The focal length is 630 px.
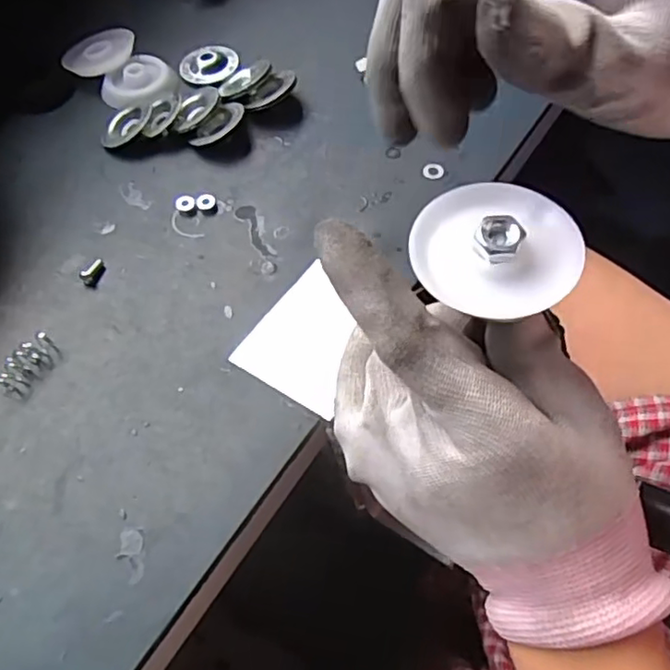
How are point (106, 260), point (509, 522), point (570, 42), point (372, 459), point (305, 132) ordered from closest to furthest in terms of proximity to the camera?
point (570, 42) → point (509, 522) → point (372, 459) → point (106, 260) → point (305, 132)

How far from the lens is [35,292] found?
333 millimetres

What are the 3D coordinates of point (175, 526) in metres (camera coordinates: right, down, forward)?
(-0.067, 0.081, 0.265)

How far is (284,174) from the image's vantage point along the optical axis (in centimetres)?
36.7

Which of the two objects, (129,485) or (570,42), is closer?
(570,42)

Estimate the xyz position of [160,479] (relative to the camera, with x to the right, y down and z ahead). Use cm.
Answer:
(-7.7, 6.3, 27.7)

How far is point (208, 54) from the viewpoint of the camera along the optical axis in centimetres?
41.6

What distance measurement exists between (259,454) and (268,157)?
0.185 metres

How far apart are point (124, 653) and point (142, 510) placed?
5.5 cm

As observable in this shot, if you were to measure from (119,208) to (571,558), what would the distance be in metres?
0.295

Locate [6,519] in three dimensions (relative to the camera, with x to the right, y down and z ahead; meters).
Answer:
(-0.140, 0.079, 0.271)

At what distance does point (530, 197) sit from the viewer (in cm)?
19.6

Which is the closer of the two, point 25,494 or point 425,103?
point 425,103

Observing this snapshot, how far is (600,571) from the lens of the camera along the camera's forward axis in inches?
7.55

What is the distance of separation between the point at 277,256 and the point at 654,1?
8.25 inches

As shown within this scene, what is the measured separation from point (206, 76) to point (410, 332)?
305 millimetres

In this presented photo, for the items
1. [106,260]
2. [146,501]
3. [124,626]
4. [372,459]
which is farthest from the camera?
[106,260]

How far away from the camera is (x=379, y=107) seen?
20.9 cm

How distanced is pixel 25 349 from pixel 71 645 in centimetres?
13.5

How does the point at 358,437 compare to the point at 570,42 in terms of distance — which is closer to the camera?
the point at 570,42

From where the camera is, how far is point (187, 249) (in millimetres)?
343

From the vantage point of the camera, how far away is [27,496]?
0.276 meters

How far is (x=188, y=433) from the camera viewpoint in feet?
0.943
